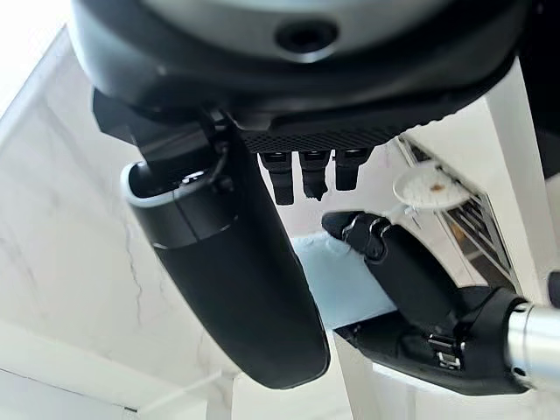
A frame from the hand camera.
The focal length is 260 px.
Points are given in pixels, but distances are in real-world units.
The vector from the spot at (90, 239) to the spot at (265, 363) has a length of 98.8 centimetres.
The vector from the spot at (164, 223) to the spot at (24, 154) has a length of 93.8 centimetres.
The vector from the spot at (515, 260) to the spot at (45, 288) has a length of 138.8 centimetres.
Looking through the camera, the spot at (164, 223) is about 6.7 centimetres away.
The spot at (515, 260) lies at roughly 51.0 centimetres from the camera.
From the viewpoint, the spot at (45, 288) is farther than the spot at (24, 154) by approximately 24.5 centimetres.
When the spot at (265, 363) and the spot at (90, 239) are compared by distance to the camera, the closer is the spot at (265, 363).
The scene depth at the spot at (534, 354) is 14.3 centimetres.
